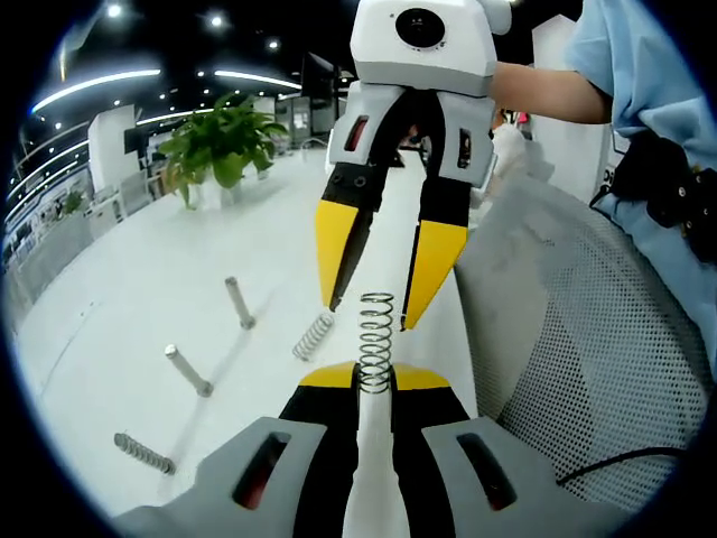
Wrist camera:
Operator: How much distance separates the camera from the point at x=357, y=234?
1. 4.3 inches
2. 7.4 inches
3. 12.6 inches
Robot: 1. 4.3 inches
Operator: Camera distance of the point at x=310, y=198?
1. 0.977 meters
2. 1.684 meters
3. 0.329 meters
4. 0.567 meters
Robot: 4. 0.567 meters
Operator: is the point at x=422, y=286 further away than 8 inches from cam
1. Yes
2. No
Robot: 2. No
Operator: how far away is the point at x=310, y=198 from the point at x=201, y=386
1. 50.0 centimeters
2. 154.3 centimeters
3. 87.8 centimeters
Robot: 1. 50.0 centimeters
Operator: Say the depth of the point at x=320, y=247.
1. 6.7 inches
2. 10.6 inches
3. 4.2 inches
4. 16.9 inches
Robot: 3. 4.2 inches
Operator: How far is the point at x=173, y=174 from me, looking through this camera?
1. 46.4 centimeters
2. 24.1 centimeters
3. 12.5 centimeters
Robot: 1. 46.4 centimeters
